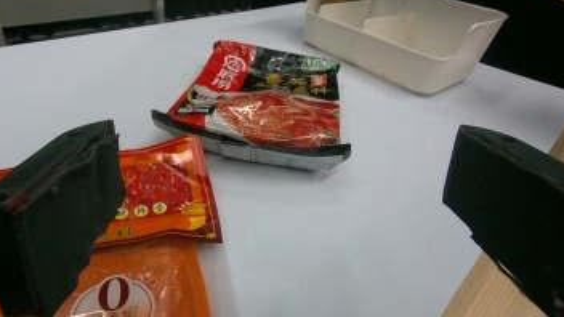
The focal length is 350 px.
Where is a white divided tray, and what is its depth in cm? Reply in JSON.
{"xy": [414, 34], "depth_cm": 52.0}
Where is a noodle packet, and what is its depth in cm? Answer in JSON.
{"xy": [258, 104], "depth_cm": 28.6}
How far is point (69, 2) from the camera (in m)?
1.62
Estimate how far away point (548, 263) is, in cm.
6.3
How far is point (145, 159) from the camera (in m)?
0.25
